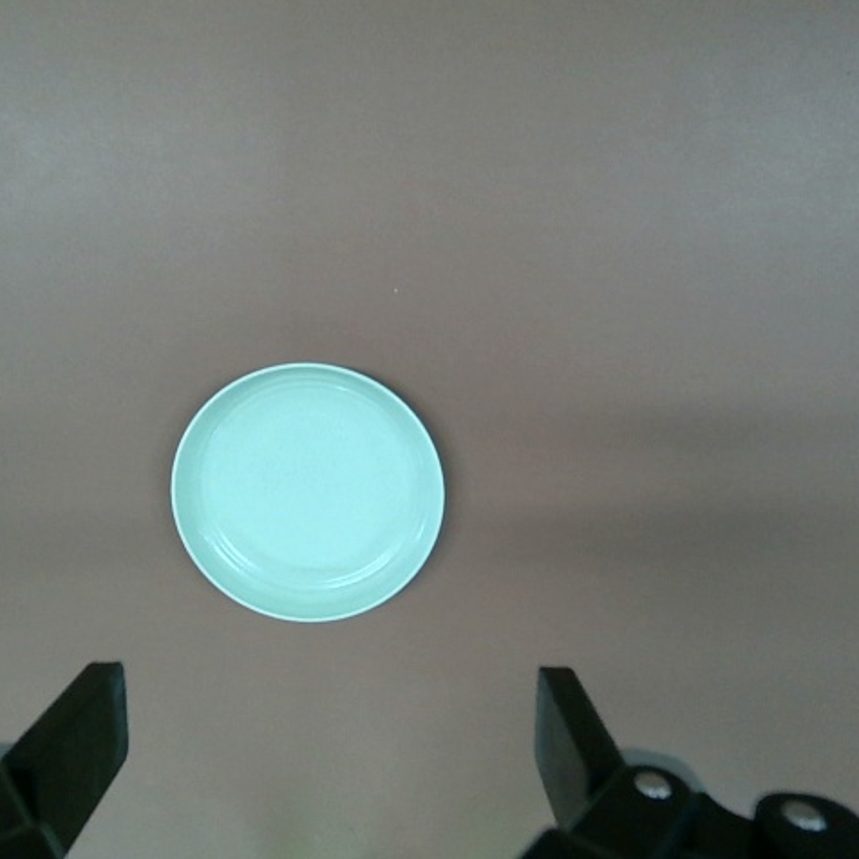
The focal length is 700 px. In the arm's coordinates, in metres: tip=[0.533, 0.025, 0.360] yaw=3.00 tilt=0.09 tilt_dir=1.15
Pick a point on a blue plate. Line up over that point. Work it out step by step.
Blue plate: pixel (304, 474)
Where the gripper would land: (376, 409)
Gap right in the picture ≈ -0.054 m
Gap up in the picture ≈ -0.051 m
Picture right, in the arm's axes = (cos(yaw), sin(yaw)) = (cos(3.00), sin(3.00)) = (-0.990, 0.141)
Picture up, in the arm's axes = (-sin(yaw), cos(yaw)) = (-0.141, -0.990)
Move = gap right × picture right + gap up × picture up = -0.054 × (-0.990, 0.141) + (-0.051) × (-0.141, -0.990) = (0.061, 0.043) m
New position = tip + move = (0.533, 0.025) + (0.061, 0.043) = (0.594, 0.068) m
Length of the move = √(0.061² + 0.043²) = 0.075 m
Lined up to begin with (within 0.02 m)? 0.075 ≥ 0.02, so no
